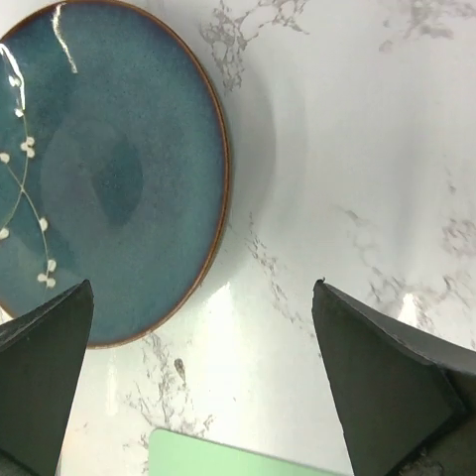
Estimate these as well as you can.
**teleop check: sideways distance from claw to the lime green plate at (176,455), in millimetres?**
20mm left

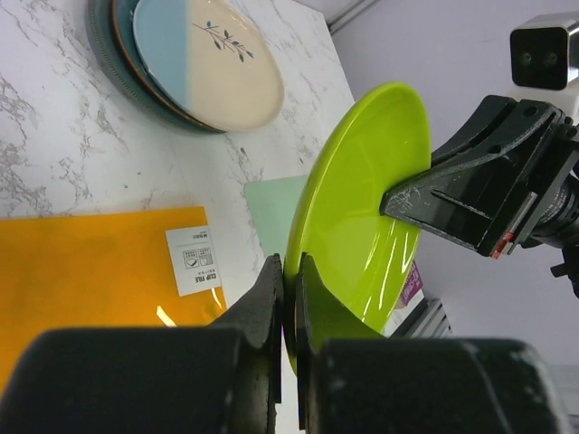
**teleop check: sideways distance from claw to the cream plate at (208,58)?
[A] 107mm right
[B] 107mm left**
[B] 107mm left

